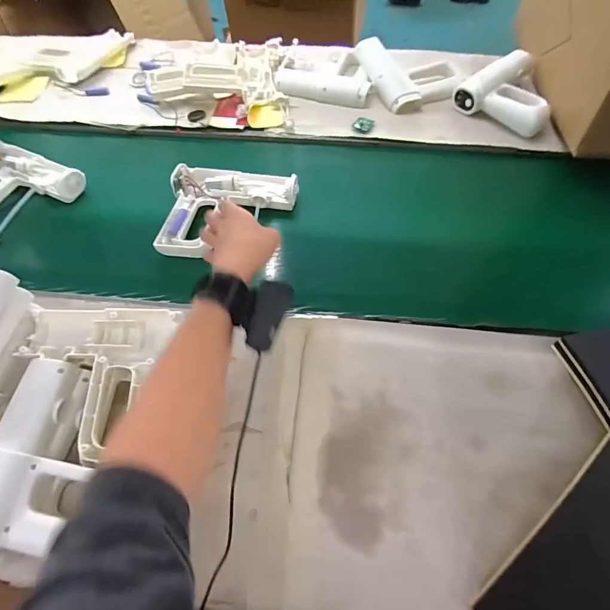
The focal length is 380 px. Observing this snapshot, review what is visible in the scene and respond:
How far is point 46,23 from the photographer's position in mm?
1532

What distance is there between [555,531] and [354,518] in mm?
271

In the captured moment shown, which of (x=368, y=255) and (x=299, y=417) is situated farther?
(x=368, y=255)

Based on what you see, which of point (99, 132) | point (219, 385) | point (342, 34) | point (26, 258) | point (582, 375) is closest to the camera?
point (219, 385)

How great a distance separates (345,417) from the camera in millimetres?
470

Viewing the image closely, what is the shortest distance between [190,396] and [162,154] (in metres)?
0.593

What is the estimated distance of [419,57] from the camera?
0.849m

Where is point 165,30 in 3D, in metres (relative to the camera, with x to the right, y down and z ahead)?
(-0.475, -0.934, 1.293)

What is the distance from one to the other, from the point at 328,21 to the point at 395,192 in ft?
3.288

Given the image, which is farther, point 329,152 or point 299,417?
point 329,152

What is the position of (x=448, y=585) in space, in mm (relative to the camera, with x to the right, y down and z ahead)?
(147, 288, 390)

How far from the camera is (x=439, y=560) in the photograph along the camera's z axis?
40.0 centimetres

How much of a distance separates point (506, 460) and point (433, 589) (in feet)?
0.530

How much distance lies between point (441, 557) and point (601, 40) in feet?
2.549

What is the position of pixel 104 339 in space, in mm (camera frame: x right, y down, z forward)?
(-258, 44, 491)

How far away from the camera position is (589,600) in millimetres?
445

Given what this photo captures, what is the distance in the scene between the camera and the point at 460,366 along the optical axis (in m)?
0.502

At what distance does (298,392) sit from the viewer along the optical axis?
19.45 inches

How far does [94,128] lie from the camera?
2.584ft

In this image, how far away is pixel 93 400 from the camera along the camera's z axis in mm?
446

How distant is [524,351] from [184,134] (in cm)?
72.3

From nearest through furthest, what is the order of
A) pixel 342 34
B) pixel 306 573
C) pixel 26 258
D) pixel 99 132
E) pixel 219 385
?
pixel 219 385, pixel 306 573, pixel 26 258, pixel 99 132, pixel 342 34

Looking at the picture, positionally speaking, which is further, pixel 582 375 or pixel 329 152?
pixel 329 152
